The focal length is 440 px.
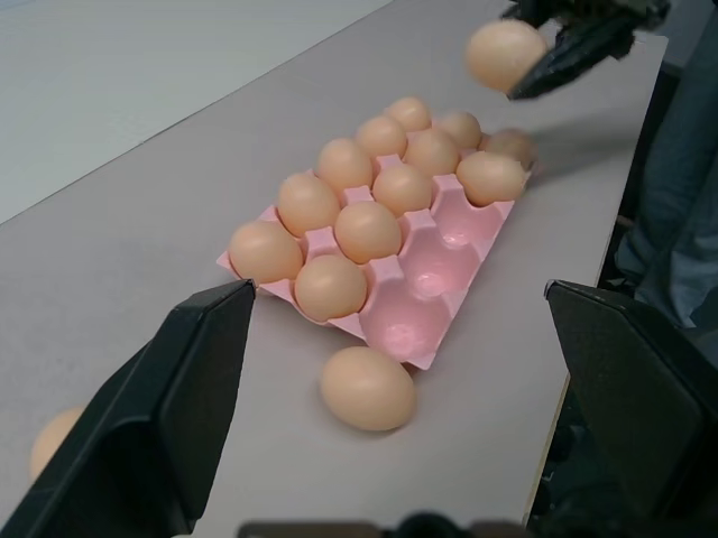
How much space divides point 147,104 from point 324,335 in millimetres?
311

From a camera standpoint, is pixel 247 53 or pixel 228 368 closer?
pixel 228 368

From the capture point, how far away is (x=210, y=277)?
0.286 m

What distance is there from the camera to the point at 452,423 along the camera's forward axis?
228 millimetres

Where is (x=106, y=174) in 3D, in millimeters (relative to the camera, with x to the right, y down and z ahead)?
(-203, -77, 350)

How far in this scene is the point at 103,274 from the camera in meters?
0.284

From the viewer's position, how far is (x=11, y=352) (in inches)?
9.65

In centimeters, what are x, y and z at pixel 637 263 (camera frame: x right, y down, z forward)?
(67.3, -1.6, 106.0)

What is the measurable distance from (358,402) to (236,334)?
130 millimetres

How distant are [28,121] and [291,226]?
299 mm

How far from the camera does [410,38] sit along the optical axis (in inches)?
21.68

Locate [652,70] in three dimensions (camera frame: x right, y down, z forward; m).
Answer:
(0.347, -0.238, 0.517)

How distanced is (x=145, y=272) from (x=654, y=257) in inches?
42.56

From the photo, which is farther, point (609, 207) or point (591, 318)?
point (609, 207)

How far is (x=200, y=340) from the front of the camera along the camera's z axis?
7.2 centimetres

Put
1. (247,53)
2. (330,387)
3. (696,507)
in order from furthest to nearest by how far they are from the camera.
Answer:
(247,53), (330,387), (696,507)

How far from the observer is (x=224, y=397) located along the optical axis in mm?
83

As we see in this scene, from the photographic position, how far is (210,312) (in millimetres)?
78

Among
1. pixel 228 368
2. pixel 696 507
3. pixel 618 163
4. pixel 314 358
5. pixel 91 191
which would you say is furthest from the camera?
pixel 618 163

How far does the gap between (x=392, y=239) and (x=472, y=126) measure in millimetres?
143

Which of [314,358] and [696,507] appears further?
[314,358]

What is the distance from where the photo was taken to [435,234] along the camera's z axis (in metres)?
0.276

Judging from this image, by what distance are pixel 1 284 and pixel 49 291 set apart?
3.3cm
